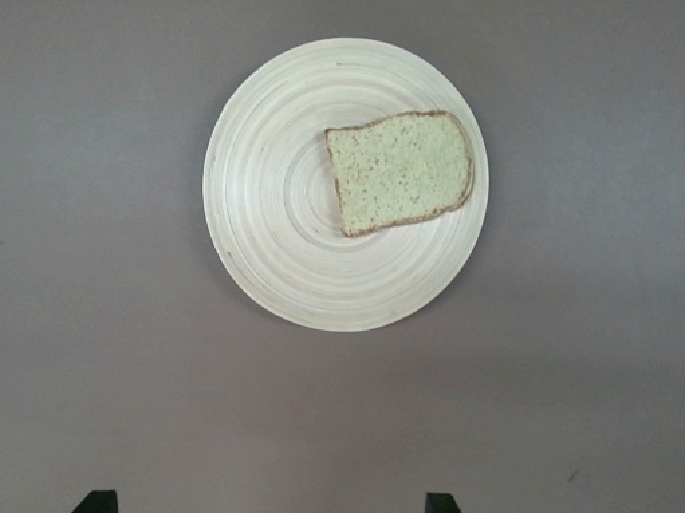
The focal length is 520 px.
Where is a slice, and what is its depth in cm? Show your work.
Pixel: (402, 166)
Endpoints: (336, 184), (471, 155)
Size in pixels = sqrt((471 - 336)^2 + (184 - 155)^2) = 138 px
Actual size ≈ 14.1 cm
Distance = focal length * actual size / size in pixels = 520 * 14.1 / 138 = 53.1 cm
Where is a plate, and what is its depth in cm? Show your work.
Pixel: (268, 190)
Endpoints: (334, 329), (356, 39)
Size in pixels = sqrt((356 - 334)^2 + (329 - 39)^2) = 291 px
Actual size ≈ 30.2 cm
Distance = focal length * actual size / size in pixels = 520 * 30.2 / 291 = 54.0 cm
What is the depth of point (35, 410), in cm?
66.1
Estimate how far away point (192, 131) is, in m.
0.59
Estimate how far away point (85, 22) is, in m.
0.56
